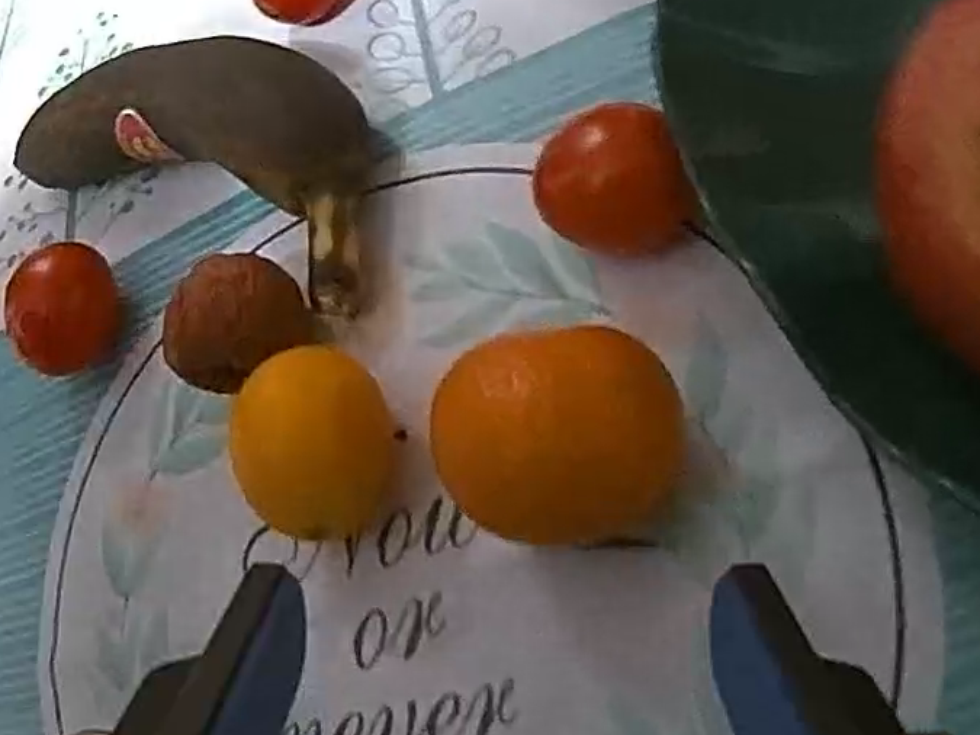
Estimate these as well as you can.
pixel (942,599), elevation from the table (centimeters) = 0
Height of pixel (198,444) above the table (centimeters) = 0
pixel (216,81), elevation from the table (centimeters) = 3
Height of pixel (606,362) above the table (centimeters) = 3
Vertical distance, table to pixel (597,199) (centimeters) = 2
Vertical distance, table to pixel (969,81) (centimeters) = 6
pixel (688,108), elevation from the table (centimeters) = 3
